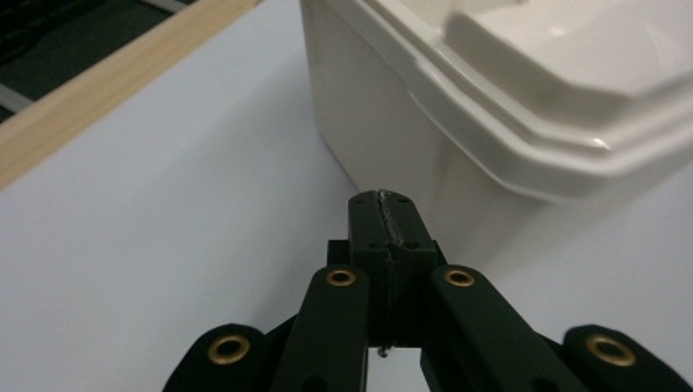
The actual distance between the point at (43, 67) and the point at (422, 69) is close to 196.2 cm.
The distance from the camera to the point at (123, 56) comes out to 34.2 cm.
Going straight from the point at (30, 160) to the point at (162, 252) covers 13.6 cm.
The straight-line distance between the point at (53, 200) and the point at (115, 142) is 5.5 cm.
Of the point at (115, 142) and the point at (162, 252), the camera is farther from the point at (115, 142).
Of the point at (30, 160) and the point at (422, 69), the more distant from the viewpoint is the point at (30, 160).
